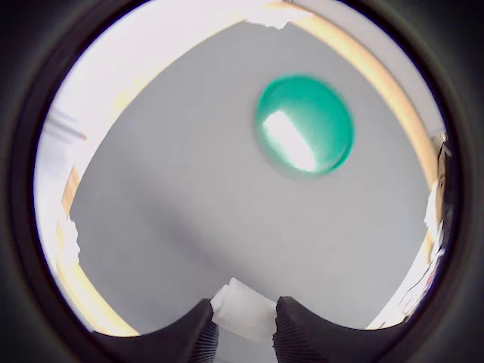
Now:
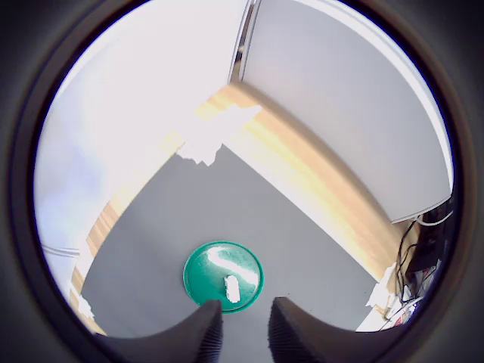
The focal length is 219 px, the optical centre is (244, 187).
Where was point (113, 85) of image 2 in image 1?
out of view
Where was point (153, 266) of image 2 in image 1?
[205, 113]
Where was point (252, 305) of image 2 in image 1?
[339, 171]
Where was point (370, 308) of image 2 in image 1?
[425, 229]
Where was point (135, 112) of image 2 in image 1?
out of view
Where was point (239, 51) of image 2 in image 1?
out of view
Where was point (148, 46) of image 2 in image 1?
out of view
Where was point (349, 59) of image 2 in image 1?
out of view
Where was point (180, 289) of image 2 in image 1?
[242, 141]
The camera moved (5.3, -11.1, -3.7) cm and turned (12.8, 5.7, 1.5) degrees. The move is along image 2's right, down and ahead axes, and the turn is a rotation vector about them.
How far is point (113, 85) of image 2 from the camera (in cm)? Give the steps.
Match in image 1: out of view, so can't triangulate
Depth ≈ 11.2 cm
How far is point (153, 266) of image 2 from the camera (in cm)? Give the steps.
Match in image 1: (205, 113)
Lens distortion: too large to triangulate
Depth ≈ 20.3 cm
